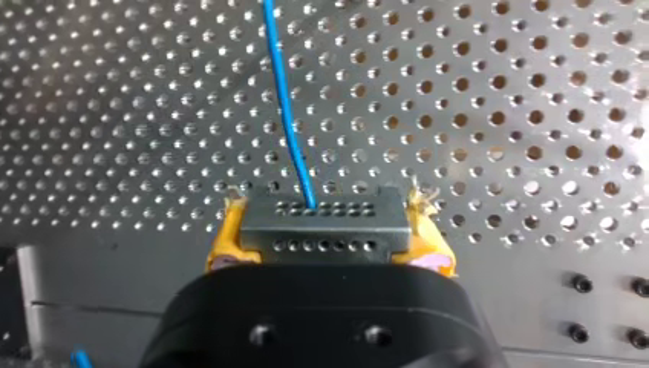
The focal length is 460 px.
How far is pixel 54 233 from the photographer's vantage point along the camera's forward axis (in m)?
0.371

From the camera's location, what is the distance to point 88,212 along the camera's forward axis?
360mm

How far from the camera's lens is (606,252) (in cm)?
25.7

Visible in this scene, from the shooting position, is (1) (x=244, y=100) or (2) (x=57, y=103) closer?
(1) (x=244, y=100)

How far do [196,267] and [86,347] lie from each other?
5.22 inches

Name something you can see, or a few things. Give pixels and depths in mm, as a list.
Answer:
- connector (326, 244): 118 mm

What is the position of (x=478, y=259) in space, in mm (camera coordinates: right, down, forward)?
(94, 42, 278)

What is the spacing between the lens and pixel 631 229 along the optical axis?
0.251m

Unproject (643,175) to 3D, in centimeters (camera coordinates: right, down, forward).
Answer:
(17.2, -0.8, 24.6)

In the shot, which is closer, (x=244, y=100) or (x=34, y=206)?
(x=244, y=100)

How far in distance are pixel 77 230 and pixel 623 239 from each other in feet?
1.234

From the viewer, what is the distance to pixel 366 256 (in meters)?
0.117

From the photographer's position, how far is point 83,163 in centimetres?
35.1

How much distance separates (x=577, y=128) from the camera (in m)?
0.251

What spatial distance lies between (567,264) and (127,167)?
30.0 centimetres

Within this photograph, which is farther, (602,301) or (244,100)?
(244,100)

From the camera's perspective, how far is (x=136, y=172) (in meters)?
0.342

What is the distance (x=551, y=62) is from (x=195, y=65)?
220 mm
